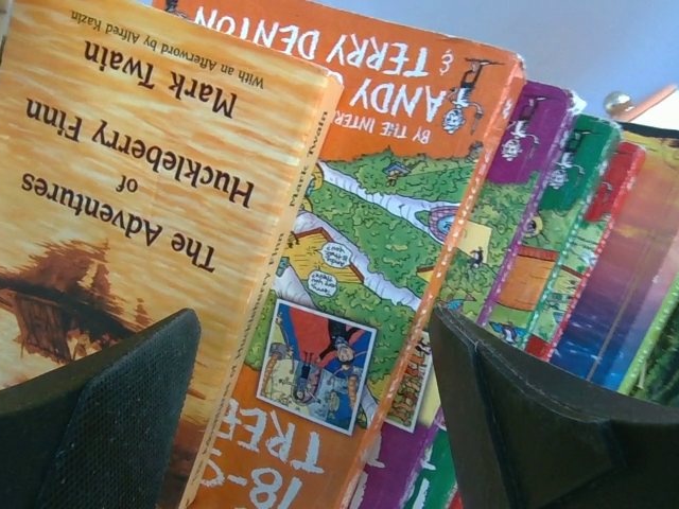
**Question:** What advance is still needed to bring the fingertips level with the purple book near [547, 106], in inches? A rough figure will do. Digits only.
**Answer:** 2

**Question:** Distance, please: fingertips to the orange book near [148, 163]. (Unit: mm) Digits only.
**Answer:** 73

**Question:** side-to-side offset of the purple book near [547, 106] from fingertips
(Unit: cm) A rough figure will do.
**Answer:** right: 8

